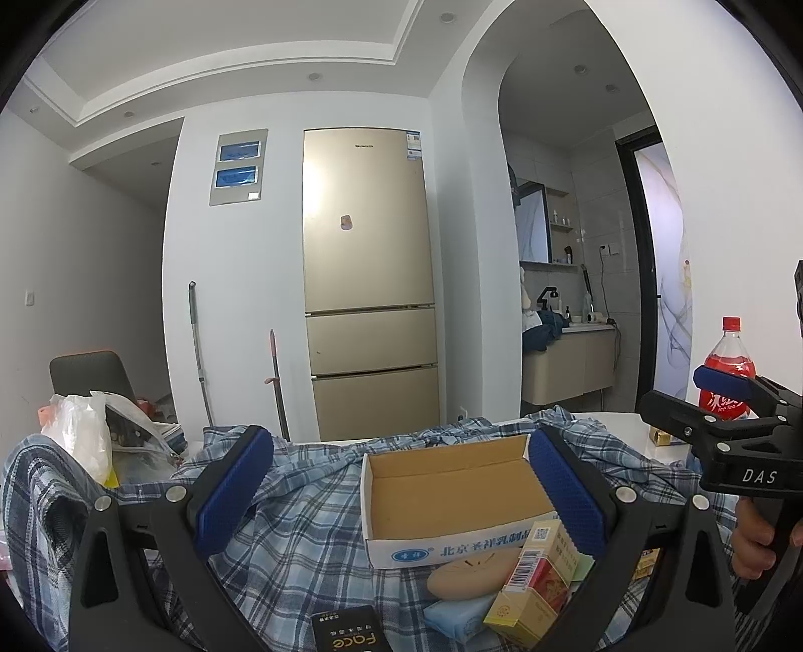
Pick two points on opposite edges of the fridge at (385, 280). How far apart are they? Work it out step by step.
Actual span ≈ 51.5 cm
Edges: (304, 286), (431, 277)
Span in the image = √((431 − 304)² + (286 − 277)²) = 127 px
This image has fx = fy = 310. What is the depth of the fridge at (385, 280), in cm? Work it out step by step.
Distance = focal length × actual span ÷ span in the image = 310 × 51.5 ÷ 127 = 125.7 cm
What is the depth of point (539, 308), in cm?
197.3
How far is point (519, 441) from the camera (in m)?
0.415
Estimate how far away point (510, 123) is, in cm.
176.6
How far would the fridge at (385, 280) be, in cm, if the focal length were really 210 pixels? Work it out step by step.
Distance = focal length × actual span ÷ span in the image = 210 × 51.5 ÷ 127 = 85.2 cm
